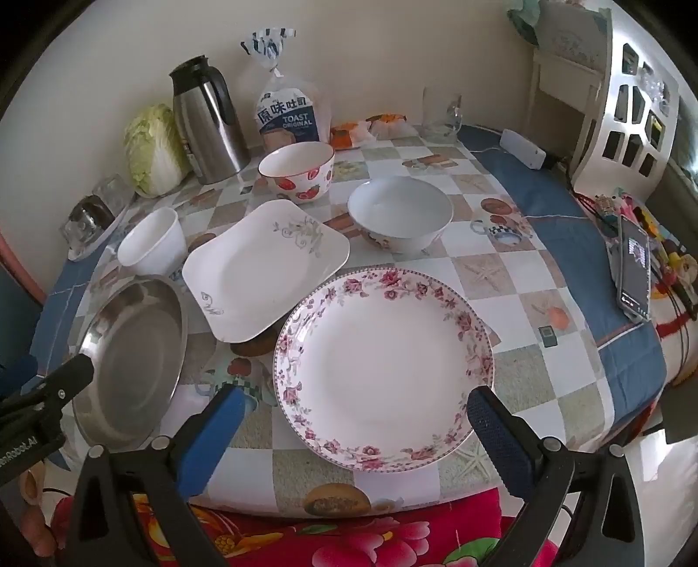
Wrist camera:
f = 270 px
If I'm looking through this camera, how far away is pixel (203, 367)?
~0.240 m
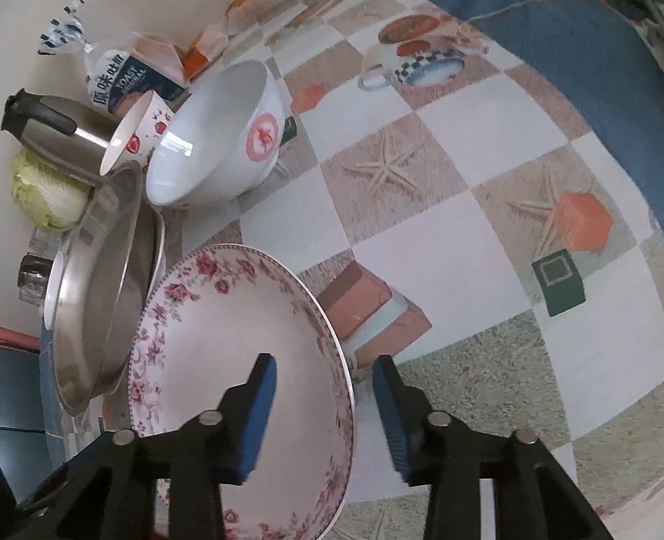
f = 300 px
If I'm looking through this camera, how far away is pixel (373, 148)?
~0.159 m
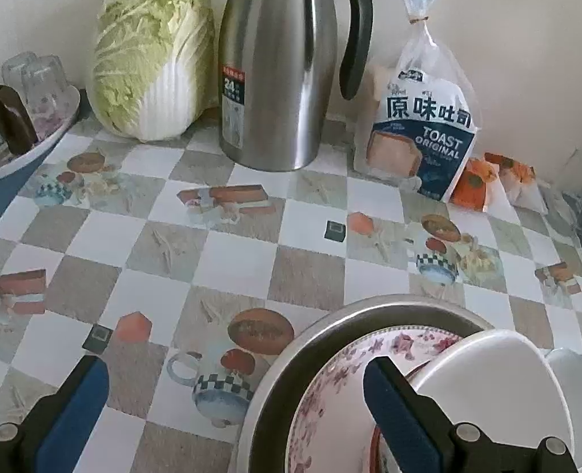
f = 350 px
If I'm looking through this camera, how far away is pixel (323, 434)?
~0.197 m
